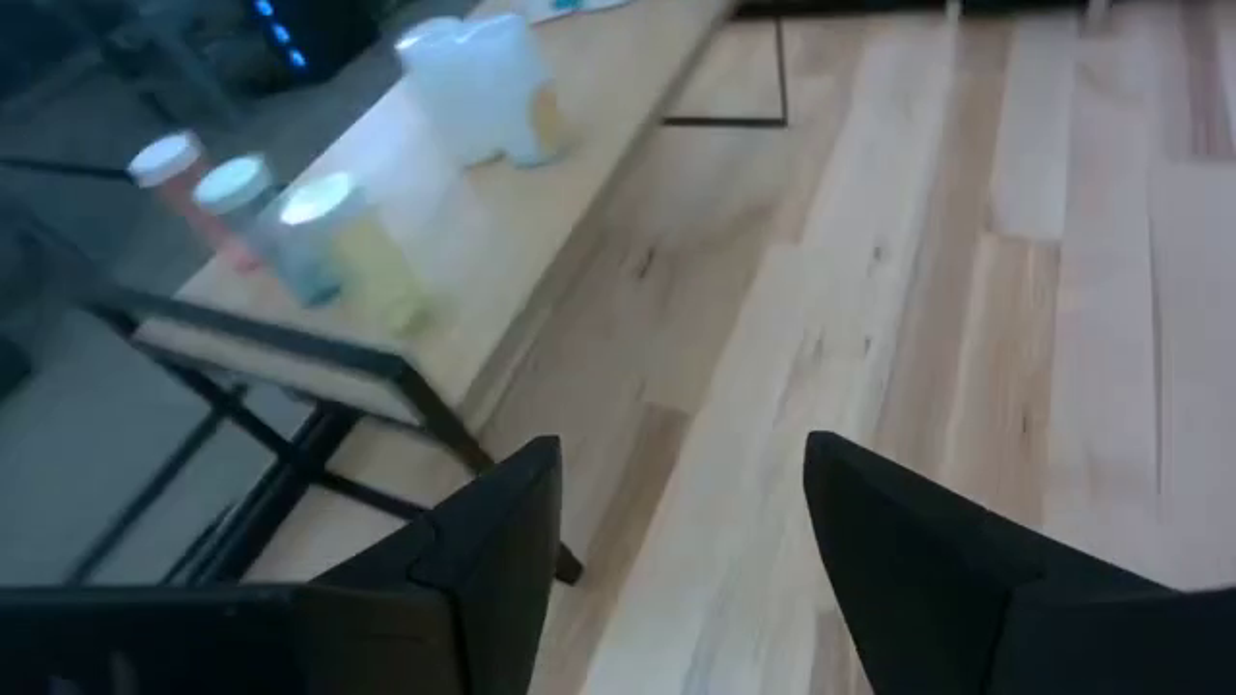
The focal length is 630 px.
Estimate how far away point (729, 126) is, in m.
0.543
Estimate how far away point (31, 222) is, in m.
1.875
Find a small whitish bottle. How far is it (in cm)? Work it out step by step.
Location: (329, 211)
Opposite edges: (303, 183), (415, 322)
Size in the image = sqrt((415 - 303)^2 + (322 - 183)^2) = 179 px
Actual size ≈ 6.6 cm
Distance from the camera = focal length * actual size / size in the image = 630 * 6.6 / 179 = 23.2 cm
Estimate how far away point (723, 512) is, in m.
0.327
